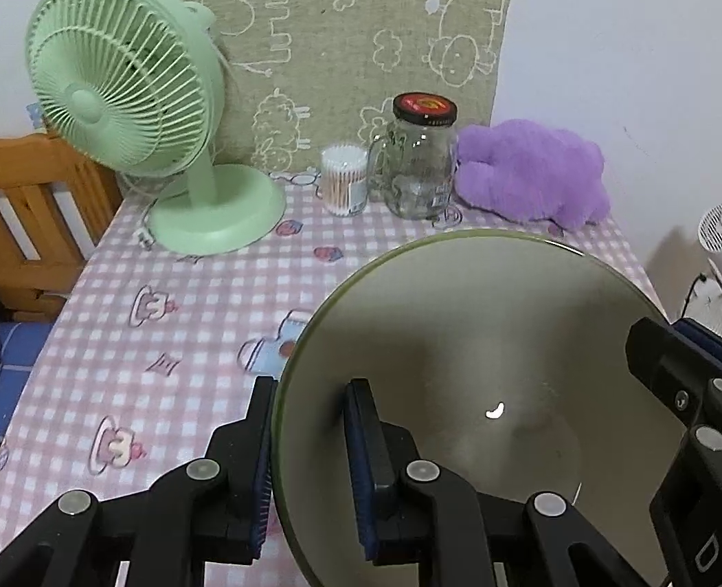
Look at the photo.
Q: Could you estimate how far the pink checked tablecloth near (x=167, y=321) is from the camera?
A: 38.9 cm
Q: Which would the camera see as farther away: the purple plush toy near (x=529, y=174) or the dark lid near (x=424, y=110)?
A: the purple plush toy
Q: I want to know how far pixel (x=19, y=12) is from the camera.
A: 33.4 cm
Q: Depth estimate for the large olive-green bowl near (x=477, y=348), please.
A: 14.4 cm
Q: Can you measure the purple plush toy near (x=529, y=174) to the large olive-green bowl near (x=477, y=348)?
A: 41.2 cm
